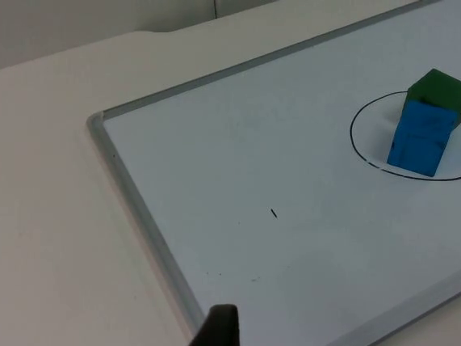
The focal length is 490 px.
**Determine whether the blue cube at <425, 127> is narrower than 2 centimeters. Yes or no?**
no

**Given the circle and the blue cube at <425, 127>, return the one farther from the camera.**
the circle

